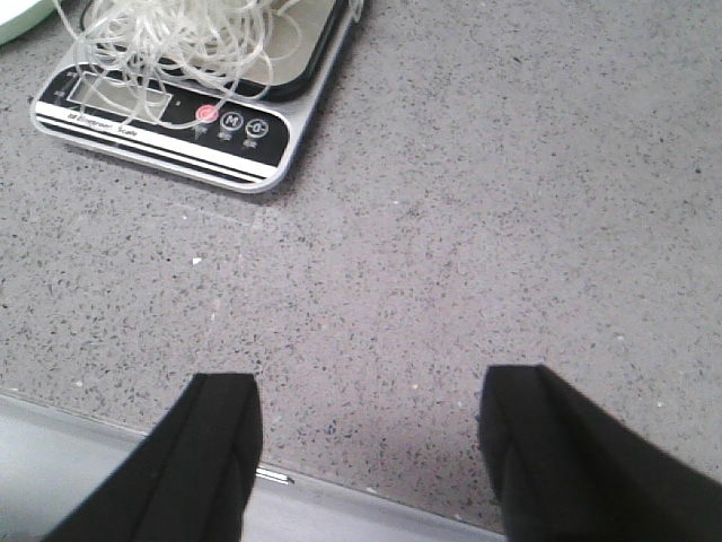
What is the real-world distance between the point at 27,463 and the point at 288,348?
124 mm

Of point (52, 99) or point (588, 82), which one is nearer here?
point (52, 99)

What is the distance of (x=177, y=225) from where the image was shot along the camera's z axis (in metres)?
0.301

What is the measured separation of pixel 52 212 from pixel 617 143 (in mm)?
324

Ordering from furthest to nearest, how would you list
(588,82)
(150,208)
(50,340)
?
(588,82) > (150,208) > (50,340)

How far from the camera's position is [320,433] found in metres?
0.257

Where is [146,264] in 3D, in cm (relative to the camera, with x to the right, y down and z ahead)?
(-11.0, 0.4, 29.1)

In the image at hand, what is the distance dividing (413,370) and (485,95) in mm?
181

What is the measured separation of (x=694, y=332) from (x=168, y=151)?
0.287 metres

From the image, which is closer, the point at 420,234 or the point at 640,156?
the point at 420,234

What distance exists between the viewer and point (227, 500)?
8.3 cm

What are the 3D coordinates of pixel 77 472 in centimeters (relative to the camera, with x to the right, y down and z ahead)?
(-12.4, 9.5, 24.7)

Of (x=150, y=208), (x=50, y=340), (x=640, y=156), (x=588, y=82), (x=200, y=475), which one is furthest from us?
(x=588, y=82)

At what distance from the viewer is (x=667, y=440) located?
0.259 m

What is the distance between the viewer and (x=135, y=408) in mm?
260

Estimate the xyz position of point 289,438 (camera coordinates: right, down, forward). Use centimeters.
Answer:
(-3.1, 8.3, 25.5)

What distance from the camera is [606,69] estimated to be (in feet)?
1.177

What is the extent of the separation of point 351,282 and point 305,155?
8.5 centimetres

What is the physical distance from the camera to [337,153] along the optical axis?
0.324 metres

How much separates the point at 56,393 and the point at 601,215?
0.965 ft

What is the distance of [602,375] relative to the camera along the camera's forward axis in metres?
0.272

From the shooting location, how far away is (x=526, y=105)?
0.344m

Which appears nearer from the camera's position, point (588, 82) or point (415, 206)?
point (415, 206)
